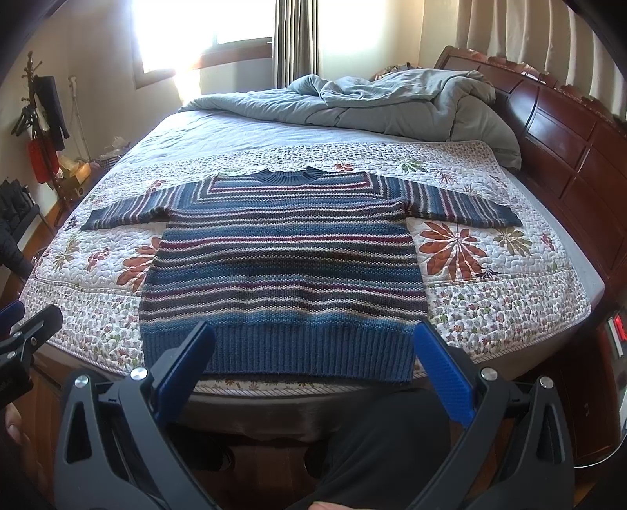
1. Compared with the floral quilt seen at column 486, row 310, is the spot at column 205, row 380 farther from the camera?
No
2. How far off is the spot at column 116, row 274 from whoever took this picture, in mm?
355 millimetres
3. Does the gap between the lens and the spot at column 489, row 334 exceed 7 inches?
Yes
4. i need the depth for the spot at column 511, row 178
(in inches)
26.7 inches
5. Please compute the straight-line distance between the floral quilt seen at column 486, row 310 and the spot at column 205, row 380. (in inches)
17.7 inches
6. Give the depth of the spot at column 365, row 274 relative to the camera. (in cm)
37.4 centimetres
